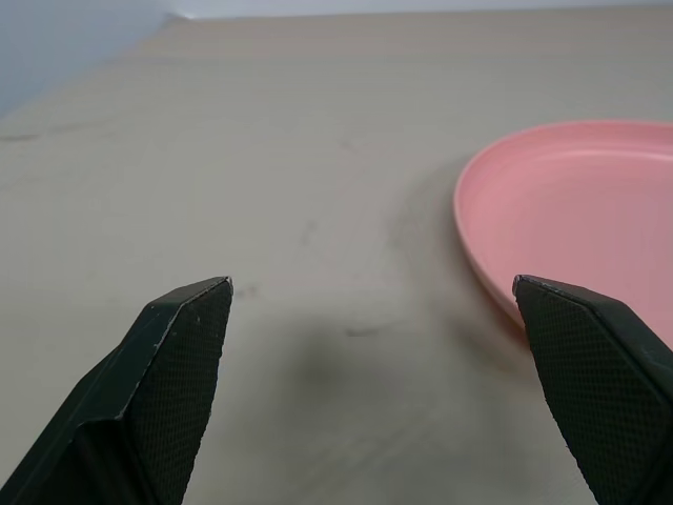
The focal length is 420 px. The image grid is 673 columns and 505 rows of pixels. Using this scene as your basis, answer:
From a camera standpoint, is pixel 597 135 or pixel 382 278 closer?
pixel 382 278

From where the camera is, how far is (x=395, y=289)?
0.588 ft

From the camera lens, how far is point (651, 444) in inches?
2.35

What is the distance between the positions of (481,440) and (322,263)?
0.334 ft

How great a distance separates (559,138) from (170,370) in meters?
0.253

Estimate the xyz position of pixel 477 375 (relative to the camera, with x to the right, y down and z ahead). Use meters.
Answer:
(0.050, 0.042, 0.145)

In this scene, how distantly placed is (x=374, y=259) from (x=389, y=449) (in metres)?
0.089

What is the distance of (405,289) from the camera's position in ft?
0.587

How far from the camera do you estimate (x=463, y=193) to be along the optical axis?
207 mm

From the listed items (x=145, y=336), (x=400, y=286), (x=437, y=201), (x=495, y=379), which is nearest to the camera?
(x=145, y=336)

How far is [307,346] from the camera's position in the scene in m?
0.159

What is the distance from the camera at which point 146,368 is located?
0.063 m

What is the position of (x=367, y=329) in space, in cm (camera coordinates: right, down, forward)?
(1.2, 3.0, 16.4)

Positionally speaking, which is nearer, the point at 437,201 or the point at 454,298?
the point at 454,298

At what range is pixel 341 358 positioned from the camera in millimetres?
154

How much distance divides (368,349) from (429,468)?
0.156 feet

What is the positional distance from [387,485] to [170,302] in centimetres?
8.5

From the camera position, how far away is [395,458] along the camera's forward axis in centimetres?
12.5

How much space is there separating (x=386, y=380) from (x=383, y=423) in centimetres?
1.6

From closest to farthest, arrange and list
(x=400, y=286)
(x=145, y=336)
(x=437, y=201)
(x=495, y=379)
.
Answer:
(x=145, y=336)
(x=495, y=379)
(x=400, y=286)
(x=437, y=201)

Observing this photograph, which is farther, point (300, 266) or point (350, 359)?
point (300, 266)

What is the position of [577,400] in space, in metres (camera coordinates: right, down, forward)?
(0.045, 0.028, 0.077)

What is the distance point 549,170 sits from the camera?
0.237 m
